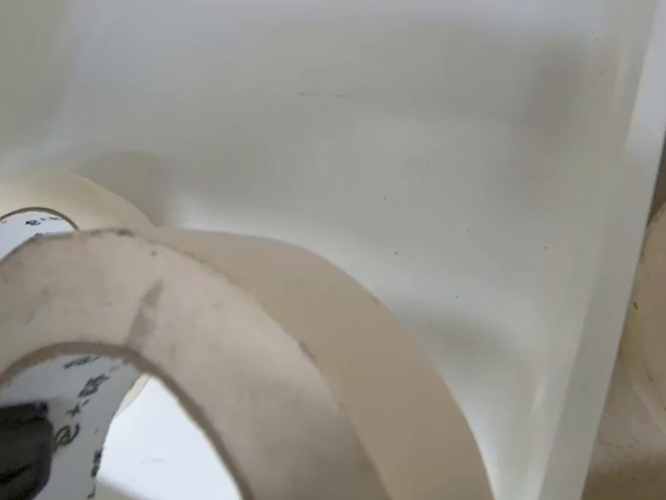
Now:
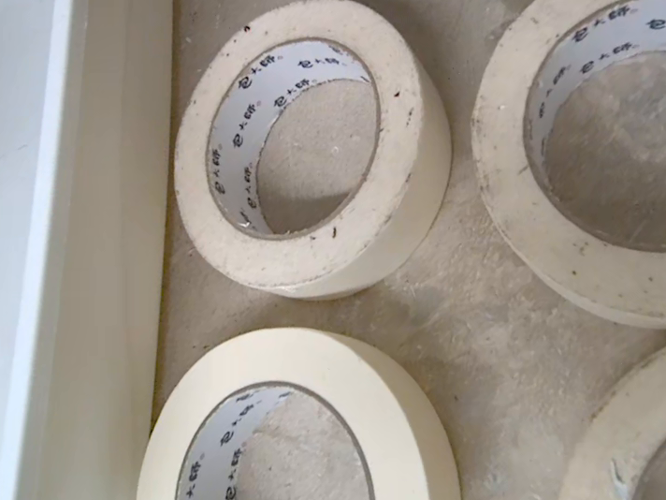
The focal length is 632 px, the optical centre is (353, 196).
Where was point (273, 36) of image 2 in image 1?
out of view
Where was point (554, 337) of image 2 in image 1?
out of view
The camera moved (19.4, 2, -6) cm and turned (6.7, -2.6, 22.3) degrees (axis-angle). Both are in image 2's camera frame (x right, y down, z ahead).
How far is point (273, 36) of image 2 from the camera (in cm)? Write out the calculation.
Same point in image 1: out of view, so can't triangulate
Depth ≈ 27.1 cm
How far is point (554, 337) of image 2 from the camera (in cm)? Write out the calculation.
Same point in image 1: out of view, so can't triangulate
Depth ≈ 22.9 cm
